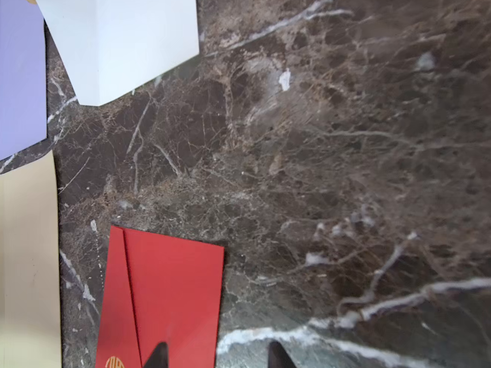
**Scanning the image from right to left, is the red envelope @ 162,282 passed before the yellow envelope @ 7,270?**
Yes.

**Shifting the red envelope @ 162,282 which way, left or right in the camera view, would widen the horizontal gap between it and the yellow envelope @ 7,270?**
Right.

